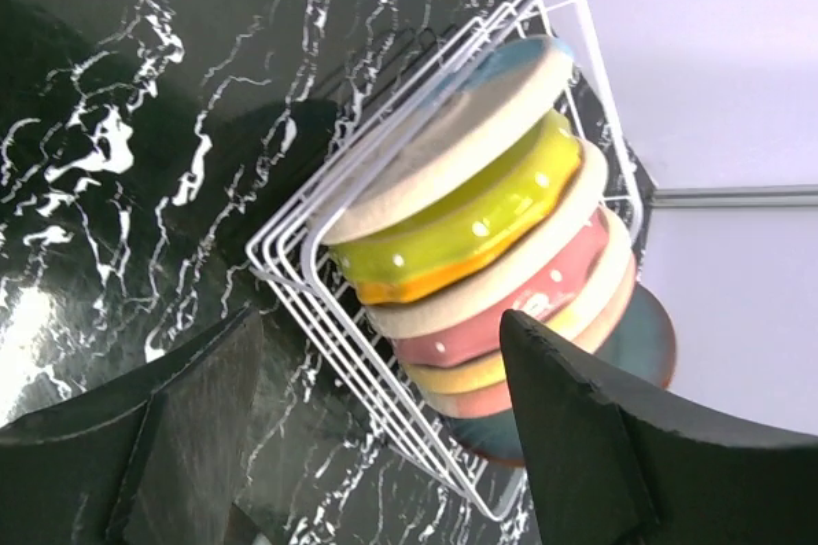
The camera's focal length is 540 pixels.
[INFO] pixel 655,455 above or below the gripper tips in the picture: below
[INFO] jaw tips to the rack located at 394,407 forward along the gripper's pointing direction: 0.125 m
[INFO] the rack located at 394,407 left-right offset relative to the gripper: right: 0.004 m
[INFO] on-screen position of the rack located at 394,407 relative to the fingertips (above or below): below
